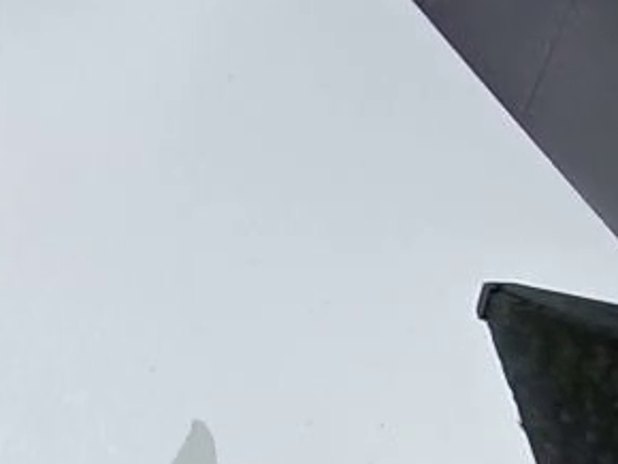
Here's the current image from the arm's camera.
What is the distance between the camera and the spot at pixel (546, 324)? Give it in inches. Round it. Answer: The depth is 4 inches.
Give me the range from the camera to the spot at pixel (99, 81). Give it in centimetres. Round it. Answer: Estimated at 17 centimetres.
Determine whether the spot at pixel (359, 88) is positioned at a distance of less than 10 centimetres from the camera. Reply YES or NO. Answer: NO
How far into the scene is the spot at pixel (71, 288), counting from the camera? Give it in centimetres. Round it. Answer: Its depth is about 14 centimetres.
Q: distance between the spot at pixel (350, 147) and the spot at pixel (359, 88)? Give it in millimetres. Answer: approx 29 millimetres
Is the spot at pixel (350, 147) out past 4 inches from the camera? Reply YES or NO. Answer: YES
